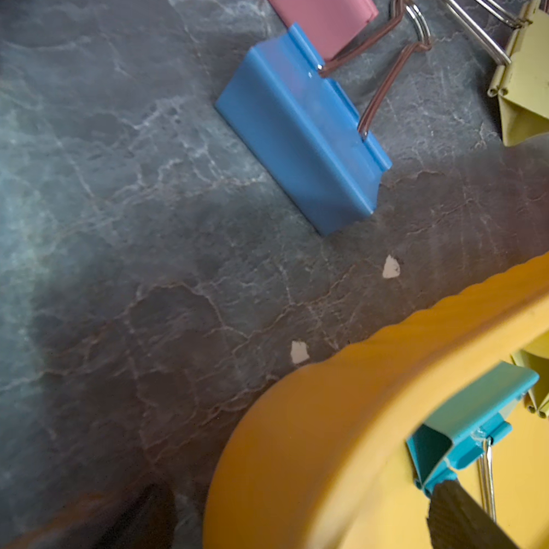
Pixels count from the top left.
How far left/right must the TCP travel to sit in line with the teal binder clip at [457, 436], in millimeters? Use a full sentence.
The side-to-side move that centers the gripper on the teal binder clip at [457, 436] is 49 millimeters right.
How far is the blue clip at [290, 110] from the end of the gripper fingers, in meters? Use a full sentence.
Measured from the fingertips, the blue clip at [290, 110] is 0.09 meters away.
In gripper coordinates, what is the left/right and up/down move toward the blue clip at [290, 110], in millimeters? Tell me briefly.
You'd move 3 millimeters left and 84 millimeters up.
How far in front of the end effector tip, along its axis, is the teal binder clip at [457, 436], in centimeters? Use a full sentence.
The approach-axis offset between the TCP and the teal binder clip at [457, 436] is 2 centimeters.
